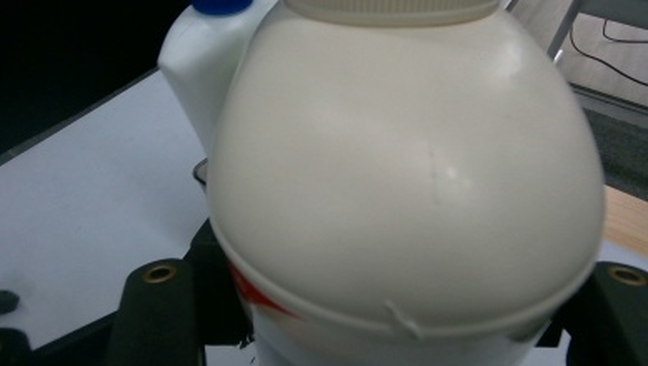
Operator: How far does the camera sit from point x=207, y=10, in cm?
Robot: 20.9
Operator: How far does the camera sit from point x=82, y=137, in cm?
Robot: 45.4
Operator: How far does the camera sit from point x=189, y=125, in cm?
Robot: 45.9
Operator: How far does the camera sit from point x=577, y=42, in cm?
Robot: 162.9
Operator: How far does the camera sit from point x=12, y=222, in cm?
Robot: 38.0
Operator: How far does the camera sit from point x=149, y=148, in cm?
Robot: 43.6
